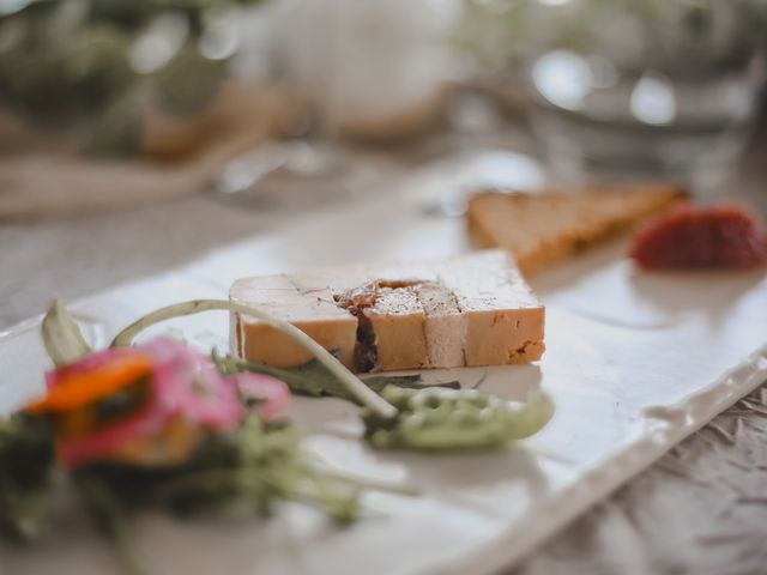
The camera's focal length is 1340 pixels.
the pale yellow terrine block @ x=398, y=315 max extent: 7.4 cm.
camera depth of the pale yellow terrine block @ x=398, y=315: 31.3 cm.
the toasted bread triangle @ x=561, y=218 to the pale yellow terrine block @ x=398, y=315 straight line: 11.3 cm.
